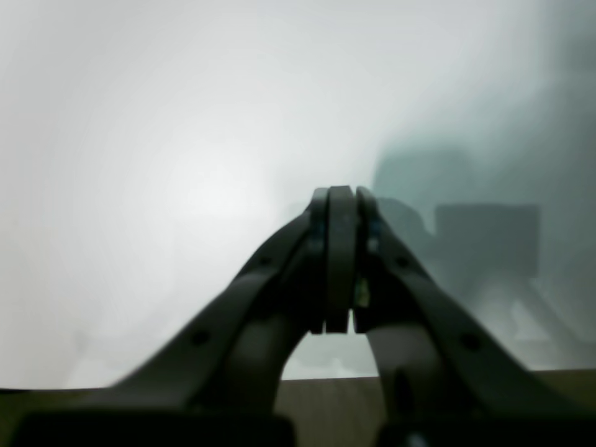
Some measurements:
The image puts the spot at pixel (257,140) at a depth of 6.0 inches.
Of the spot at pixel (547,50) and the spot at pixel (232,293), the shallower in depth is the spot at pixel (232,293).
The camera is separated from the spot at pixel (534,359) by 6.1 inches.
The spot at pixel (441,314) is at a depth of 2.6 inches.
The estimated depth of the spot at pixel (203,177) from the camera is 6.5 inches.
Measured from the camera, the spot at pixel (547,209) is 5.4 inches away.
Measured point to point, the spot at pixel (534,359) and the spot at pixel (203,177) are 7.3 inches apart.
